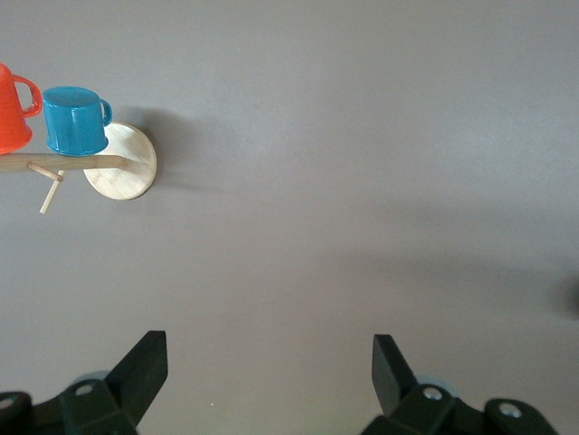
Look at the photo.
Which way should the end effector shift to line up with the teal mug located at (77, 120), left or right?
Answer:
left
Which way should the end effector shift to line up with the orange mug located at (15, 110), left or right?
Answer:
left
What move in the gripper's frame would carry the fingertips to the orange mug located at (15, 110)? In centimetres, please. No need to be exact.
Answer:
left 26, up 16 and forward 19
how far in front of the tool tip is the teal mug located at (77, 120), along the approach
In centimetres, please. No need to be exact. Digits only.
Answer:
30
